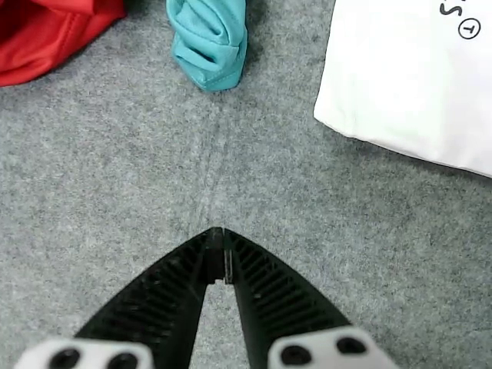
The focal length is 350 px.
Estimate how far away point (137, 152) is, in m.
0.230
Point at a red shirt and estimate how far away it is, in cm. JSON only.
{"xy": [54, 31], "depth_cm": 21.3}
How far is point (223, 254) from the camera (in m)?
0.124
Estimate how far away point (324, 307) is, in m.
0.090
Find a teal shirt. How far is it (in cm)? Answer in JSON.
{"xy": [208, 39], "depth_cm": 17.8}
